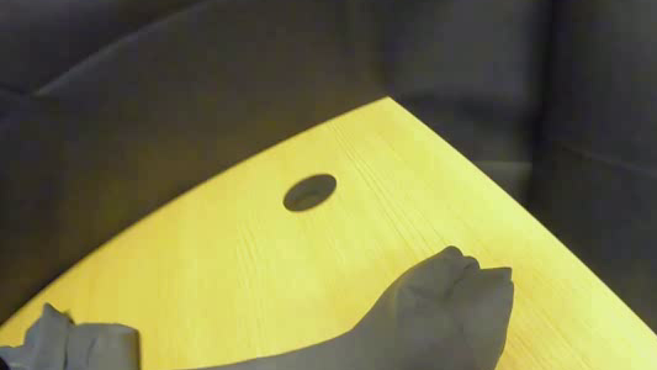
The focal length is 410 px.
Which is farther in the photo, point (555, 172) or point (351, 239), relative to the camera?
point (555, 172)

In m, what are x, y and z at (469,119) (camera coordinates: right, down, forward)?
(0.179, -0.104, 0.496)

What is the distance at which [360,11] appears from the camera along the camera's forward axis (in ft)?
1.332

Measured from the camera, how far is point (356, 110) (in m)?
0.505

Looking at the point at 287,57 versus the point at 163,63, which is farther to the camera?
the point at 287,57

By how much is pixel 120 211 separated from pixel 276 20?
0.314 m

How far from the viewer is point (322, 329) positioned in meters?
0.239

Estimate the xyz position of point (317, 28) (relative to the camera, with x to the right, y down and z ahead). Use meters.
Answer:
(-0.023, -0.194, 0.406)

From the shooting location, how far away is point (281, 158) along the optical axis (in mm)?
463

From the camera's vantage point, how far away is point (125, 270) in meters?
0.404

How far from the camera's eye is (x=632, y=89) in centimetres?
31.7

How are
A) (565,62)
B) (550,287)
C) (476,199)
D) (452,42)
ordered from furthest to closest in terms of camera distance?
(452,42), (565,62), (476,199), (550,287)

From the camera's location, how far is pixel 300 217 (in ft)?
1.153

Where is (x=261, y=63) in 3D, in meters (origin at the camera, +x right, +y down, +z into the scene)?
(-0.079, -0.151, 0.413)

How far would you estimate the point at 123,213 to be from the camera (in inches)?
18.55

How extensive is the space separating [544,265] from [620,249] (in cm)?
29.8

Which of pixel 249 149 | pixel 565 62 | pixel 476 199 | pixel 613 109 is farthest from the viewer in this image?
pixel 249 149

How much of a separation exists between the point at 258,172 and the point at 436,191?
8.80 inches

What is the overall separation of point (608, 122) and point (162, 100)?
485 mm

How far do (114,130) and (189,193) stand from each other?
0.470 feet

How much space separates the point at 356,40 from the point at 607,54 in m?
0.275

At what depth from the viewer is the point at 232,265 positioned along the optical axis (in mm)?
332

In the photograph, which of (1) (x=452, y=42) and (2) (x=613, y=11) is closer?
(2) (x=613, y=11)
